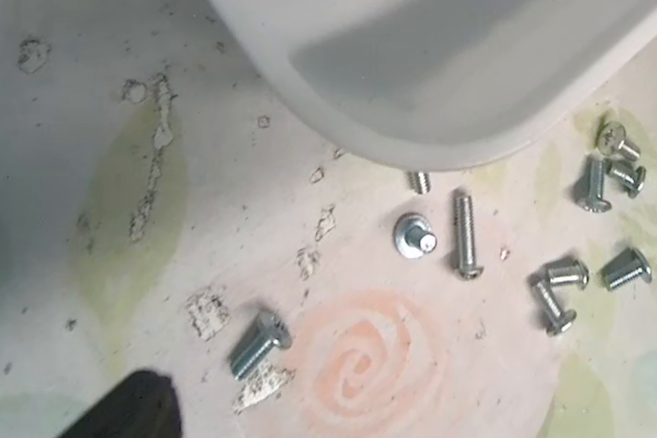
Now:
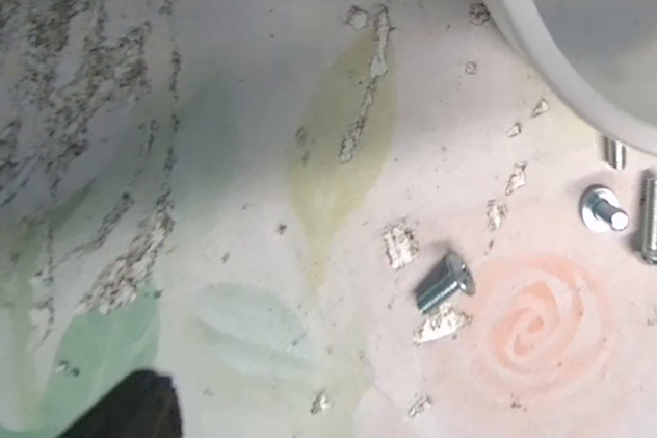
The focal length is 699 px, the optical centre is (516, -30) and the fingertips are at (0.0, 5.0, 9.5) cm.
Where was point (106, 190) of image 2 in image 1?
out of view
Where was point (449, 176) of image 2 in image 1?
[253, 234]
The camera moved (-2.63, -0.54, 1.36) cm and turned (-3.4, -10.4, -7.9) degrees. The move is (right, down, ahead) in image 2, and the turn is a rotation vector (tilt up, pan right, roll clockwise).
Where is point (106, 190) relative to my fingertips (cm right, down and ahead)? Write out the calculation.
Match in image 1: out of view, so can't triangulate
Estimated depth ≈ 17.3 cm
Right of the camera ≈ -10.1 cm
Down from the camera ≈ 5.1 cm
From the fingertips = (right, down, depth) - fingertips = (-10.1, 5.1, 17.3) - (0.0, 5.0, 9.5) = (-10.1, 0.1, 7.8) cm
Between the fingers? no
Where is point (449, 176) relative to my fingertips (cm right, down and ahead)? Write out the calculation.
Match in image 1: (253, 234)
Lens distortion: small
Without the rotation = (253, 234) rotated by (3.4, 10.4, 7.9) degrees = (365, 148)
Disparity in x = 365 - 449 = -84 px
Pixels from centre = 365 - 516 = -151 px
Depth = (focal length · move right - pixels from centre · move ahead) / disparity = (699 · (-2.63) - (-151) · 1.36) / (-84) = (-1838.37 - (-205.36)) / (-84) = -1633.01 / (-84) = 19.4 cm
Right of the camera ≈ -1.9 cm
Down from the camera ≈ 5.4 cm
From the fingertips = (right, down, depth) - fingertips = (-1.9, 5.4, 19.4) - (0.0, 5.0, 9.5) = (-1.9, 0.4, 9.9) cm
Between the fingers? no
